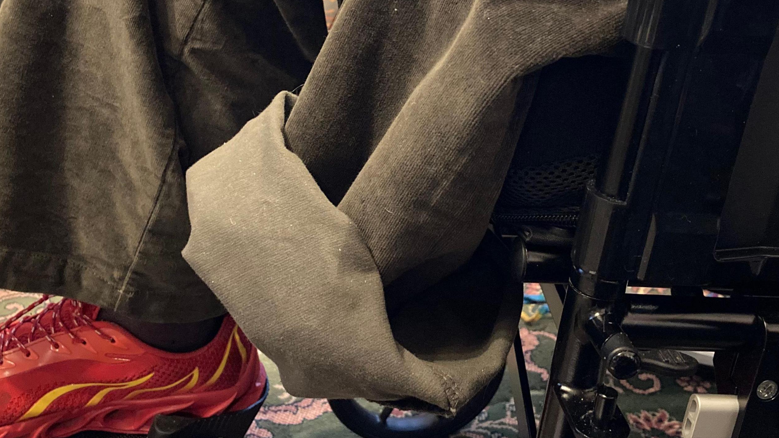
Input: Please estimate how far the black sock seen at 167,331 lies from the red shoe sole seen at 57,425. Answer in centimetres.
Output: 11.0 cm
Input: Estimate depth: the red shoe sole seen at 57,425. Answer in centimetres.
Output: 68.5 cm
